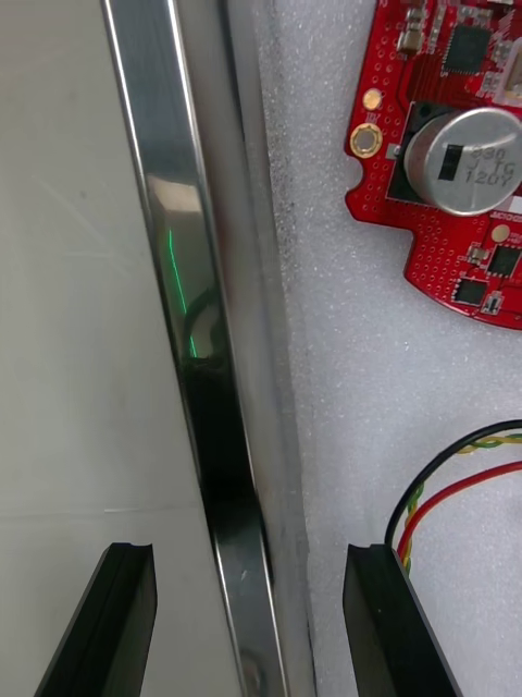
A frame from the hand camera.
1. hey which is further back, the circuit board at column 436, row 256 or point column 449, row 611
Point column 449, row 611 is farther.
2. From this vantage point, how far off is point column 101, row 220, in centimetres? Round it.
I'd say 10 cm.
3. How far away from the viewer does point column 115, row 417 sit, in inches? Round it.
Close to 5 in.
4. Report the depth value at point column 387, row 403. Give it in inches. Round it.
Estimated at 4 in.
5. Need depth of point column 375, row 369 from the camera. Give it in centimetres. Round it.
Somewhere near 10 cm.
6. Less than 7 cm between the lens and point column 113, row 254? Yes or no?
no
